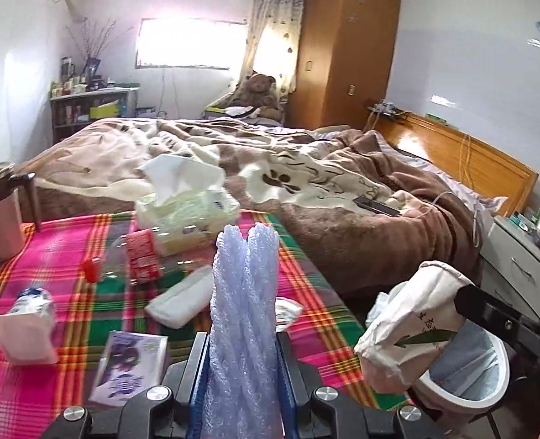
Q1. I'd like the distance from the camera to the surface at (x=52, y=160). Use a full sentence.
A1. The distance between the lens and the surface at (x=52, y=160) is 646 millimetres.

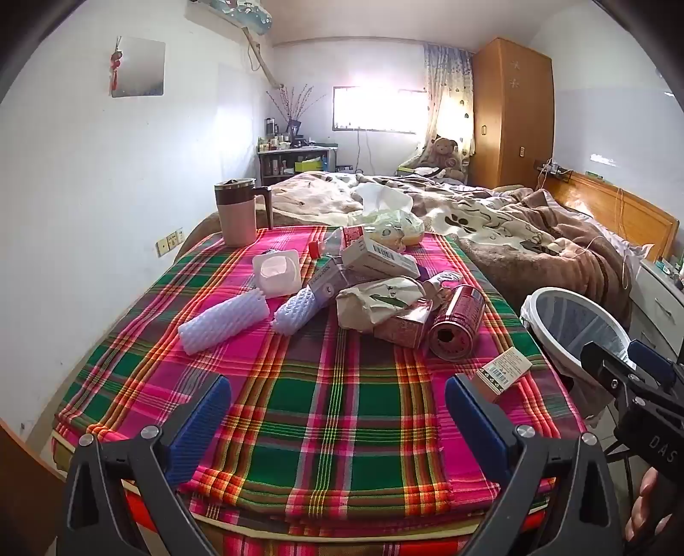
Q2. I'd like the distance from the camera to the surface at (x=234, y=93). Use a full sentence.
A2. The distance between the lens and the surface at (x=234, y=93) is 1546 millimetres.

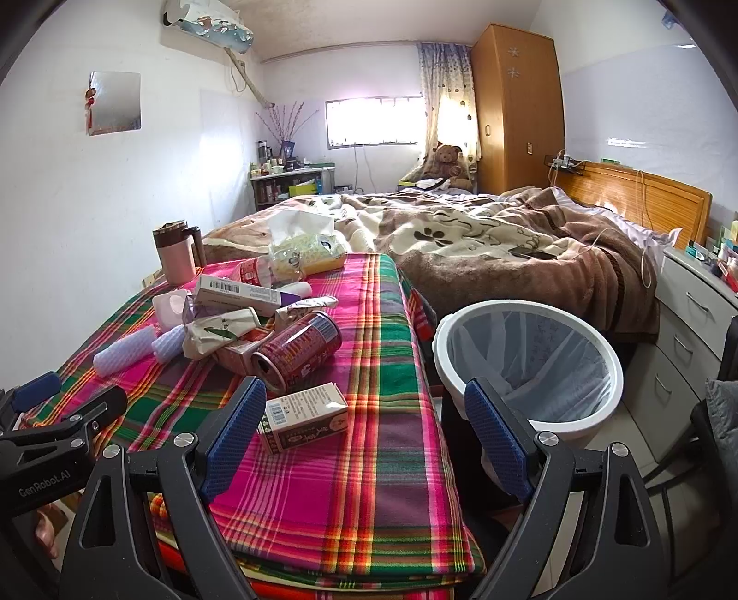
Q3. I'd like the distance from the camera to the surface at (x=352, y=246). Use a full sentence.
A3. The distance between the lens and the surface at (x=352, y=246) is 833 millimetres.

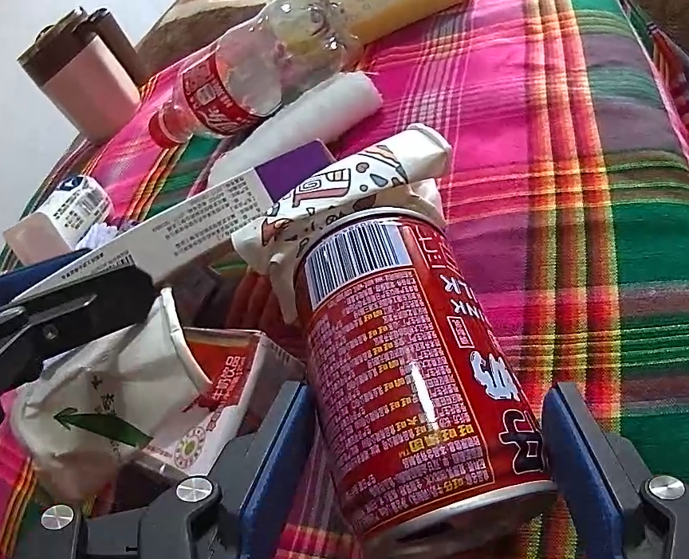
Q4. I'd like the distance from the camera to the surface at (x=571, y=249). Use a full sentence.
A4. The distance between the lens and the surface at (x=571, y=249) is 152 millimetres.

